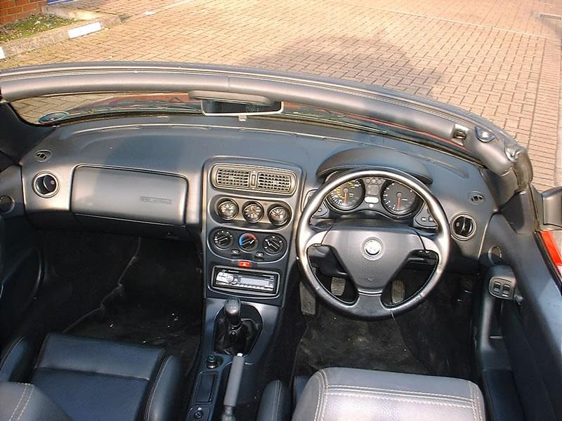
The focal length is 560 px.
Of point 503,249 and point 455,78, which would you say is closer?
point 503,249

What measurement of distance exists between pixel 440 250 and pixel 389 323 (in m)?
1.12

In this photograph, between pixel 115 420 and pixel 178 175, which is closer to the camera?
pixel 115 420

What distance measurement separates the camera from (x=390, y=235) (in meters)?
2.59

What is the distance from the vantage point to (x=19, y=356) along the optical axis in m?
2.43

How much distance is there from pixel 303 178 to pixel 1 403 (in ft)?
5.74

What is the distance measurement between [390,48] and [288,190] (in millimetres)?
7365

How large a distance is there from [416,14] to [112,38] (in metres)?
6.82

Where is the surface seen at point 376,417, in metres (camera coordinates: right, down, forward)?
(0.24, 0.53, 1.42)

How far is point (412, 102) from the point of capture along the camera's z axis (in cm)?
208

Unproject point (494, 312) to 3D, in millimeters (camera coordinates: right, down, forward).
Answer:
(1019, 488, 2656)

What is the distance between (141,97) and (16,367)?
1448 millimetres

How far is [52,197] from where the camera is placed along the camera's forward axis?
9.77 feet

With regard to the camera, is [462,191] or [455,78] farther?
[455,78]

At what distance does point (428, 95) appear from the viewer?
7496 millimetres

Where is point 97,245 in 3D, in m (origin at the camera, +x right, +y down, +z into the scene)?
(-1.15, 0.22, 3.50)

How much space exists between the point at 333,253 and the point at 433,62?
7142 millimetres

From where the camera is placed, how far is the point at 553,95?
8086 mm

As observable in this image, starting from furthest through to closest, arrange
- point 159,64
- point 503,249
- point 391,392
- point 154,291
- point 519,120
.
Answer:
point 519,120 → point 154,291 → point 503,249 → point 159,64 → point 391,392

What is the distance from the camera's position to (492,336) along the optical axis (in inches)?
103

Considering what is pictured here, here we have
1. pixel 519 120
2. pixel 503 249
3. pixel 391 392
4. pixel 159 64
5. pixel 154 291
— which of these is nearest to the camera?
pixel 391 392

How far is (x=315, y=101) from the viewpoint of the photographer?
205 cm

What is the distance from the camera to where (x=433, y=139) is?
2740 millimetres
